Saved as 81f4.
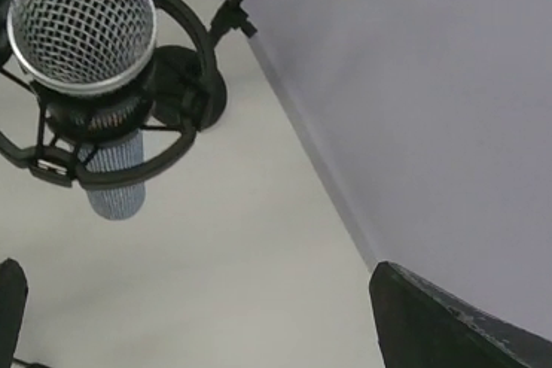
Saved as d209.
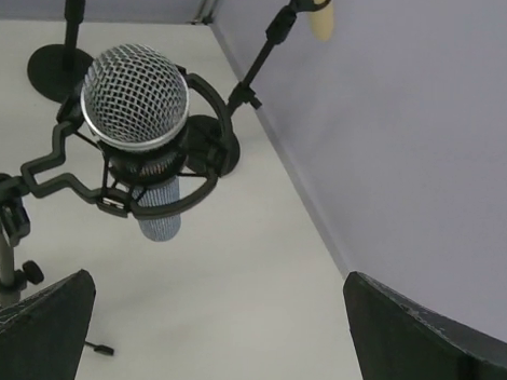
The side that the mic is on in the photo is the left.
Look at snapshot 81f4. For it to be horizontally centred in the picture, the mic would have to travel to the right.
